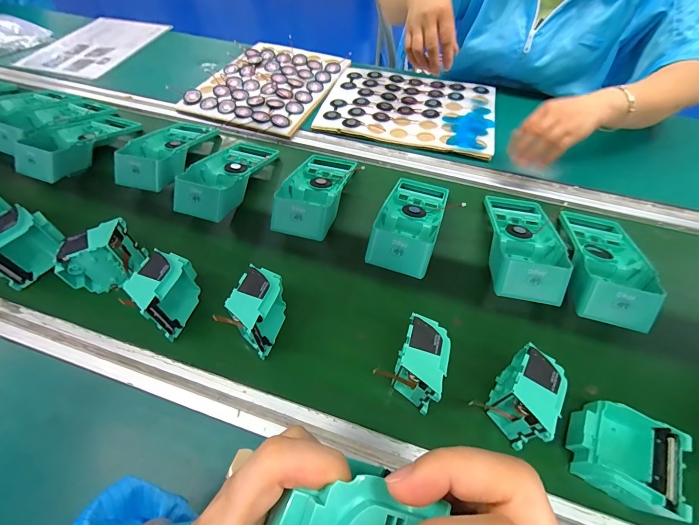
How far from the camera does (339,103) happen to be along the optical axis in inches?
25.89

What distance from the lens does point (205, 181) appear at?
513mm

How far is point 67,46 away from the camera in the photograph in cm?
81.2

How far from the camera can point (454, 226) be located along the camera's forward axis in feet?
1.612

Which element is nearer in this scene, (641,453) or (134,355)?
(641,453)

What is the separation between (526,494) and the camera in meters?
0.110

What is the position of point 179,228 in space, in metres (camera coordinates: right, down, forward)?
(-0.249, -0.050, 0.493)

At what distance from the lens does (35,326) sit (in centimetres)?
38.2

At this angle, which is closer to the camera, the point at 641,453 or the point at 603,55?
the point at 641,453

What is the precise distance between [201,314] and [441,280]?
0.304 metres

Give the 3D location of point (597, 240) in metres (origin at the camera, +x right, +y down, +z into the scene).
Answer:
(0.338, -0.030, 0.459)

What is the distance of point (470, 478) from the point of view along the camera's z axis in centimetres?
11.6

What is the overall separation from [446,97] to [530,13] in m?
0.201

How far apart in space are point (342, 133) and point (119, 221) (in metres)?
0.382

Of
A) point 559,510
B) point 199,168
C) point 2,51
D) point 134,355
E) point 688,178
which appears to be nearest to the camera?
point 559,510

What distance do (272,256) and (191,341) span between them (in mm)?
143

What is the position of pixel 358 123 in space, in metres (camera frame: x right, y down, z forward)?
(0.017, -0.254, 0.615)

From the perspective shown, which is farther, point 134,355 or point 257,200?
point 257,200

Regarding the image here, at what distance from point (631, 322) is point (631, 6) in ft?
1.875

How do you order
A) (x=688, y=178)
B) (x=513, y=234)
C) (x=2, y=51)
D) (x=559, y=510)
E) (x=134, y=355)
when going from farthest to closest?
1. (x=2, y=51)
2. (x=688, y=178)
3. (x=513, y=234)
4. (x=134, y=355)
5. (x=559, y=510)

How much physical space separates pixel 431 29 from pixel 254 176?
35.8cm

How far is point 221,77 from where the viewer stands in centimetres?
69.1

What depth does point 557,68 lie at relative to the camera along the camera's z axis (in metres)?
0.644
